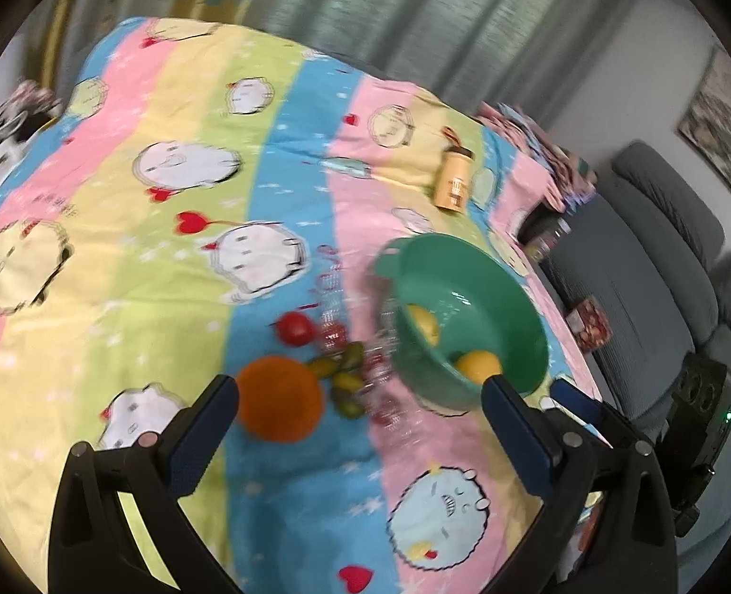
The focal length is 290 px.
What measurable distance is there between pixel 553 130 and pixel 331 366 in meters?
1.596

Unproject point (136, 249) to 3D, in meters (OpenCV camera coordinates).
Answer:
(-0.231, -0.048, 0.224)

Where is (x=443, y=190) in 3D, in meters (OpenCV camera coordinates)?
(0.161, -0.219, 0.558)

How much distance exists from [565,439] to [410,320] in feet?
0.550

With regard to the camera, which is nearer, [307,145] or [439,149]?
[307,145]

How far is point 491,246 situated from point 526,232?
31.7 cm

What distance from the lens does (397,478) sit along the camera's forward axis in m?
0.202

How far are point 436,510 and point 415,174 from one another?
59.7 centimetres

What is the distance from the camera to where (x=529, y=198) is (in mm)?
683

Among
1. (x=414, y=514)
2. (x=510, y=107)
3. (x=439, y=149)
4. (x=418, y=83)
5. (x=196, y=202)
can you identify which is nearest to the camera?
(x=414, y=514)

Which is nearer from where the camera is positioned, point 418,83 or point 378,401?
point 378,401

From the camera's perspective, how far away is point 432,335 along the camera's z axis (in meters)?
0.267

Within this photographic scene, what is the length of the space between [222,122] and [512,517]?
70.3 centimetres

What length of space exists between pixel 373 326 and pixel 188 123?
46.6 centimetres

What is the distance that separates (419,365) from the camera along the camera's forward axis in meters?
0.240

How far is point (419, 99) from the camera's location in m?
0.484

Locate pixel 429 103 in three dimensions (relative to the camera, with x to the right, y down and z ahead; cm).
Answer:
(13.5, -40.7, 50.5)

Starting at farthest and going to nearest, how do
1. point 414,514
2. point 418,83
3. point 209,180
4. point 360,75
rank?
point 418,83, point 360,75, point 209,180, point 414,514

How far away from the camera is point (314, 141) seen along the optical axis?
0.487m

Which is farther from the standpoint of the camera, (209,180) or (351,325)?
(209,180)

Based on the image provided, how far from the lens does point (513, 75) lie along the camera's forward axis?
2.873 feet

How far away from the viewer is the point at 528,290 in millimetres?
586

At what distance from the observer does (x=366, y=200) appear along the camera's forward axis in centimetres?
45.8
